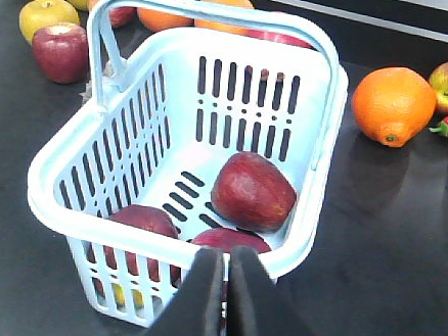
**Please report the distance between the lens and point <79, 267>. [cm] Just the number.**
38.8

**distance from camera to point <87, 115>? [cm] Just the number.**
39.9

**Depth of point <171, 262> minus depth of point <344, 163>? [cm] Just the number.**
-29.1

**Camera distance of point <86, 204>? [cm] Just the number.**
41.1

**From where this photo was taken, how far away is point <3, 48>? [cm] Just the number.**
75.8

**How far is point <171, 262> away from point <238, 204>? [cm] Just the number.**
17.1

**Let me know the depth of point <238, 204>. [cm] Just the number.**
47.4

